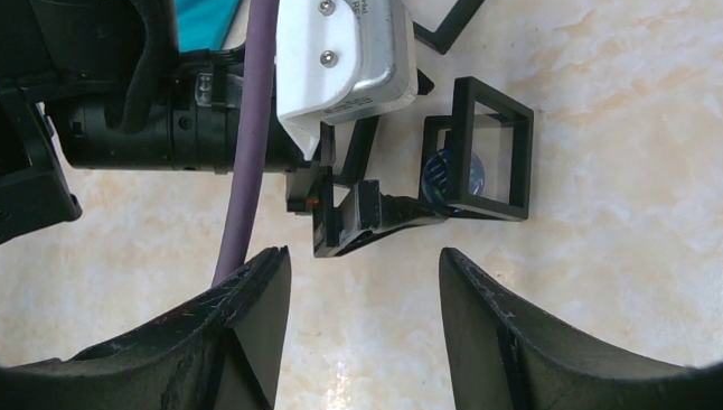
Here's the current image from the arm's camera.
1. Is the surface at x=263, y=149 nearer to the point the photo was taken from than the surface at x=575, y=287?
yes
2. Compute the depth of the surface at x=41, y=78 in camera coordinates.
From the viewpoint of this photo, the surface at x=41, y=78 is 18.4 centimeters away.
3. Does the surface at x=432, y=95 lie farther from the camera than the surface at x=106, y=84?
yes
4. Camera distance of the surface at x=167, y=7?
The distance between the lens and the surface at x=167, y=7 is 18.3 centimeters.
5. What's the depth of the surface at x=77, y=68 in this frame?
The surface at x=77, y=68 is at a depth of 18.4 centimeters.
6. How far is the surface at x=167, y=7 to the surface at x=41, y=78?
The straight-line distance between the surface at x=167, y=7 and the surface at x=41, y=78 is 5.5 centimeters.
